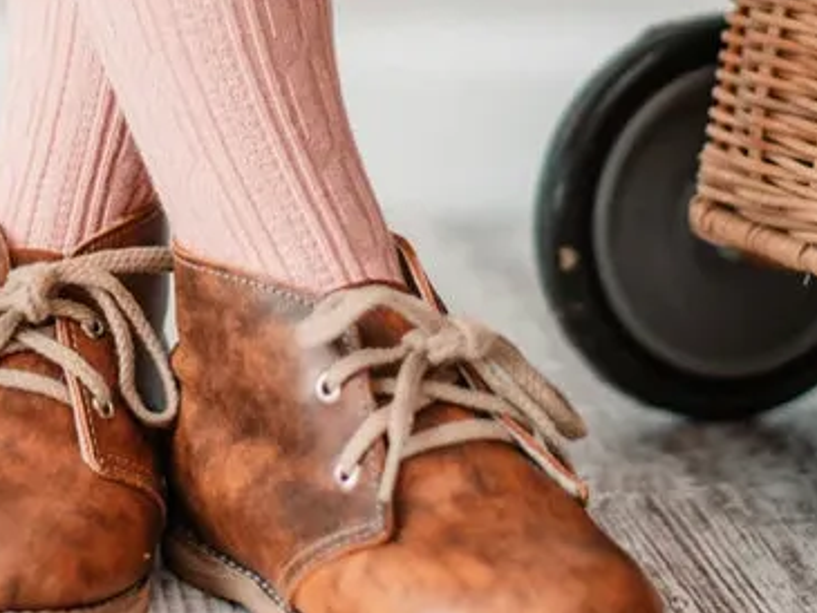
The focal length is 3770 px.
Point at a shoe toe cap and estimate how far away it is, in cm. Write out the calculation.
Location: (491, 589)
Opposite edges: (298, 585), (656, 593)
Apparent size = sqrt((656 - 298)^2 + (593 - 585)^2) = 358 px
Real size: about 8.7 cm
Distance = focal length * real size / apparent size = 3770 * 8.7 / 358 = 91.6 cm
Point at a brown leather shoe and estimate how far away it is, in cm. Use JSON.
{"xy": [399, 502], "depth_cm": 93.9}
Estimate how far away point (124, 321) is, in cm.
101.6
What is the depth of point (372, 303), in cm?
95.7
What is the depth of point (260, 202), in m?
0.967
